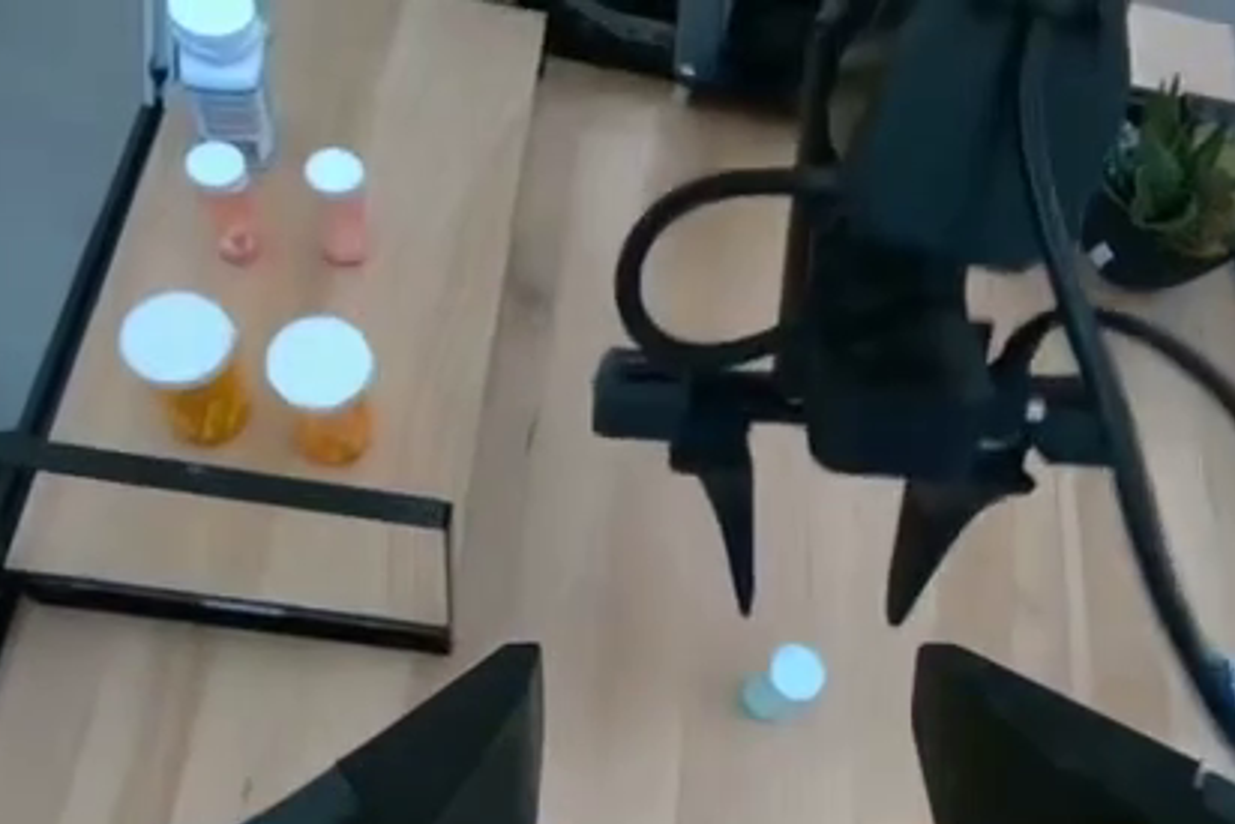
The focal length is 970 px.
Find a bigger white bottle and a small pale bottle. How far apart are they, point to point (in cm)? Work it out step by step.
Bigger white bottle: pixel (214, 70), depth ~ 46.4 cm
Small pale bottle: pixel (214, 163), depth ~ 44.8 cm
Gap across the image ~ 5.2 cm
Depth gap = 46.4 - 44.8 = 1.6 cm
Total distance = sqrt(gap across the image**2 + depth gap**2) = sqrt(5.2**2 + 1.6**2) = 5.4 cm
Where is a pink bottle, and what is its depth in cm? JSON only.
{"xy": [334, 169], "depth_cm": 46.1}
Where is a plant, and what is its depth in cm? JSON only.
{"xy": [1185, 163], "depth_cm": 58.1}
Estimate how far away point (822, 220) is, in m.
0.292
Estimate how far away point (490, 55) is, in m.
0.585
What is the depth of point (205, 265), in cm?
49.7
